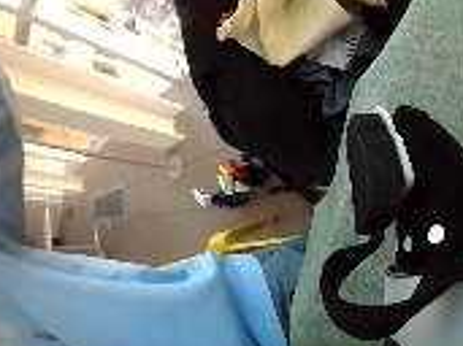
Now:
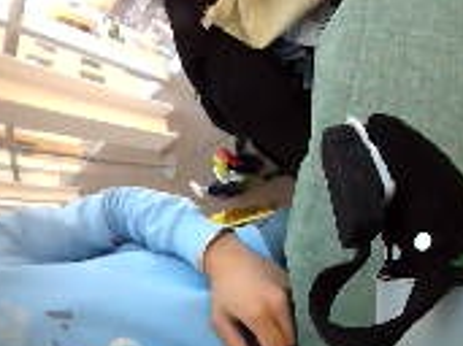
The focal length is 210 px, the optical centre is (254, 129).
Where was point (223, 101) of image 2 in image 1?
[232, 120]
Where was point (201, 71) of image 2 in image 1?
[211, 87]
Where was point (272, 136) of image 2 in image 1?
[283, 159]
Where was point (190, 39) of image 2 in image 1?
[201, 52]
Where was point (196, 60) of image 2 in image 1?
[205, 77]
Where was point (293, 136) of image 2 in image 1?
[305, 162]
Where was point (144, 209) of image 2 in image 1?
moved
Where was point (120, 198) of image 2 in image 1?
moved
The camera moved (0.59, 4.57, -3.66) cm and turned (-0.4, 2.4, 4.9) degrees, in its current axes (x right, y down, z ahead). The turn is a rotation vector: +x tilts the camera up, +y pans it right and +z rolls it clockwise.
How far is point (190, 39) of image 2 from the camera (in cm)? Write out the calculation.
Same point in image 1: (201, 52)
Lens distortion: too large to triangulate
Depth: about 44.0 cm
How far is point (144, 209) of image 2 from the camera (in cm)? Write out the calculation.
Same point in image 1: it moved, so can't triangulate
Depth: about 31.4 cm
